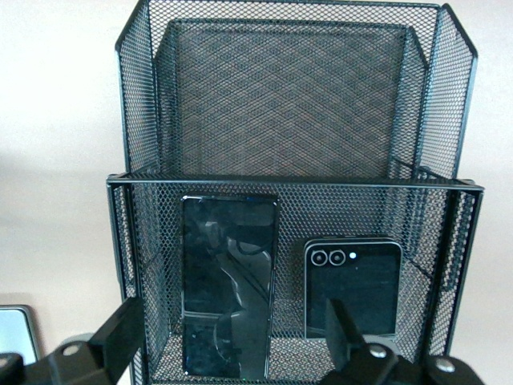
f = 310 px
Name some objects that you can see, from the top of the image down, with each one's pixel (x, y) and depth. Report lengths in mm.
1. black wire mesh basket: [269, 87], 331 mm
2. black wire mesh basket: [434, 221], 248 mm
3. black smartphone: [229, 243], 232 mm
4. black smartphone: [363, 273], 229 mm
5. light blue smartphone: [18, 335], 407 mm

